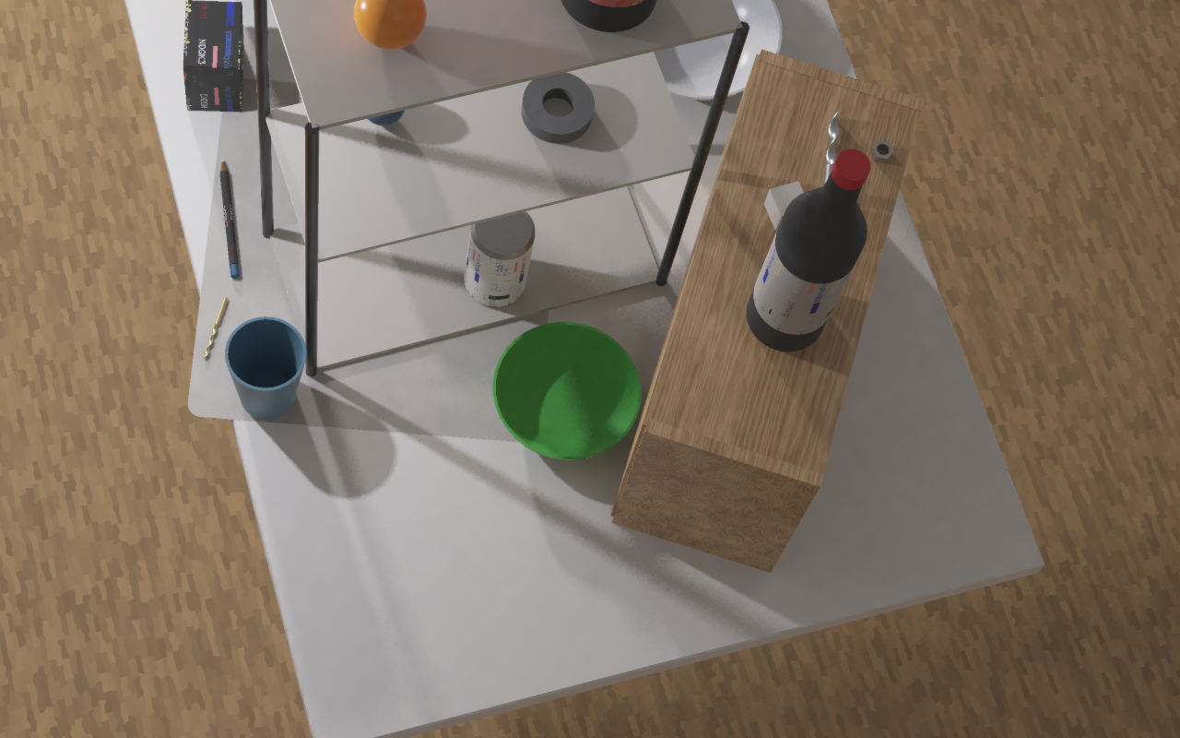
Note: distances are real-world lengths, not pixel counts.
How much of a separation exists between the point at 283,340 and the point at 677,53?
23.15 inches

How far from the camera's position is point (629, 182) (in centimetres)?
223.1

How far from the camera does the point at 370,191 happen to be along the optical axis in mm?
2196

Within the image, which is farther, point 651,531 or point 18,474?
point 18,474

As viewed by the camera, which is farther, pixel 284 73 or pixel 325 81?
pixel 284 73

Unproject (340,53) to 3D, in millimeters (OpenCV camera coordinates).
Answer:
(-212, -268, 1961)

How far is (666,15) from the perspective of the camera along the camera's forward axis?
6.603 feet

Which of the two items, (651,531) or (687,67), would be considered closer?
(651,531)

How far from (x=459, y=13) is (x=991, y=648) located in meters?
1.510

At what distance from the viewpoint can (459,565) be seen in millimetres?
2330

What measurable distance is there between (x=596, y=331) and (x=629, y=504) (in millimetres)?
199

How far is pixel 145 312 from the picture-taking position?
321.6 cm

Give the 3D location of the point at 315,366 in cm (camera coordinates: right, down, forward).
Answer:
(-28.3, -0.2, 237.5)

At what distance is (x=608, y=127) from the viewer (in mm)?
2253

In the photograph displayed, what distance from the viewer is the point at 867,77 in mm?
3503

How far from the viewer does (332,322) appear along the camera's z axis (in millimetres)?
2414

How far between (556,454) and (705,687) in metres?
0.824

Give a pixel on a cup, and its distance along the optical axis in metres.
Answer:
(265, 365), 2.377 metres
